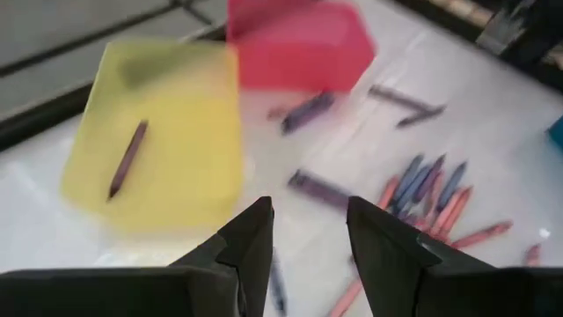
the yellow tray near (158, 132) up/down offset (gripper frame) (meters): 0.022 down
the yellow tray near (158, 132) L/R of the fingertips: left
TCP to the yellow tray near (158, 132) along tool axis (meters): 0.211
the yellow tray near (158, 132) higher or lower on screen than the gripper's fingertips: higher
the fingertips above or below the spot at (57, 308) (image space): above
